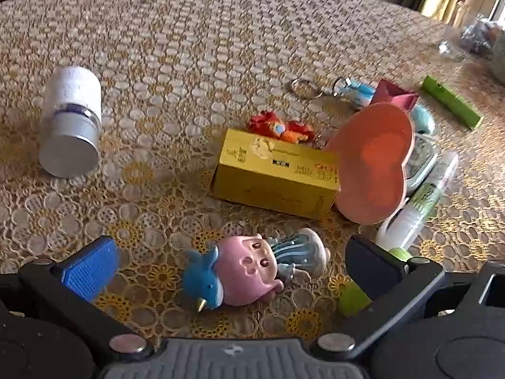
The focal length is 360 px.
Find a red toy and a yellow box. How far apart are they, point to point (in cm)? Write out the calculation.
Red toy: at (281, 130), depth ≈ 24.5 cm
Yellow box: at (274, 172), depth ≈ 19.2 cm
Difference in the image plane ≈ 2.9 cm
Depth difference = 24.5 - 19.2 = 5.3 cm
Straight-line distance = √(difference in the image plane² + depth difference²) = √(2.9² + 5.3²) = 6.0 cm
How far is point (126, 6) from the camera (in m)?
0.384
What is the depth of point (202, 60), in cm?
31.9
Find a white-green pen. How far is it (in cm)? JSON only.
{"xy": [421, 203], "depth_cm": 20.9}
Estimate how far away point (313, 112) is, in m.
0.288
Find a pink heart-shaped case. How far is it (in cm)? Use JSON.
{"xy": [374, 168], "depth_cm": 19.9}
